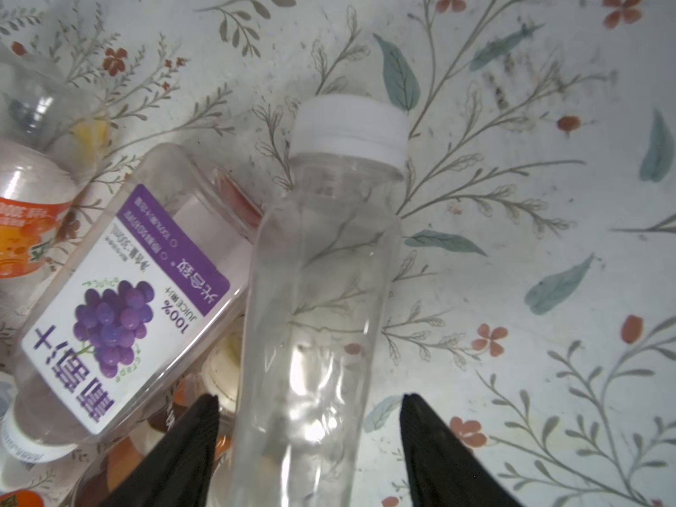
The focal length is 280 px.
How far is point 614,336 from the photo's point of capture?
0.435 ft

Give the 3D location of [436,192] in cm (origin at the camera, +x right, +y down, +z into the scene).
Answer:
(4.3, -2.6, 13.2)

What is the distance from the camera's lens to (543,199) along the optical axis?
0.423 feet

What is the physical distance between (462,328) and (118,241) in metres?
0.15

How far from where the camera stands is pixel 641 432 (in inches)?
5.36

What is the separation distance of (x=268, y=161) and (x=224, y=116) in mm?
31

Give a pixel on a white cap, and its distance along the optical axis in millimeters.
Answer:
(351, 130), 87 millimeters

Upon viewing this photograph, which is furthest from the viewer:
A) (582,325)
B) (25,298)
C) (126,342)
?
(25,298)

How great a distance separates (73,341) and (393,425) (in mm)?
151

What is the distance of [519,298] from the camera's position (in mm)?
134

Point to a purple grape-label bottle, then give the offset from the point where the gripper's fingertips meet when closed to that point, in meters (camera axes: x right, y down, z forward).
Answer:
[130,306], offset (-0.074, -0.028, 0.014)

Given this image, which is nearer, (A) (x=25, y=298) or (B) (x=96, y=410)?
(B) (x=96, y=410)

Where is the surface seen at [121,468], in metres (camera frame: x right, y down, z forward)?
(-0.095, 0.088, 0.117)

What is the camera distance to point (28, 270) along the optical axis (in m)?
0.13

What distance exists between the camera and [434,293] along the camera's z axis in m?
0.14

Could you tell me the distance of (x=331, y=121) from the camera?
0.288ft

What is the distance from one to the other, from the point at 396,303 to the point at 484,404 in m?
0.06

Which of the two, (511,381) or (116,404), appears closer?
(116,404)

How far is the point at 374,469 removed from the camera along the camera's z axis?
15.0cm
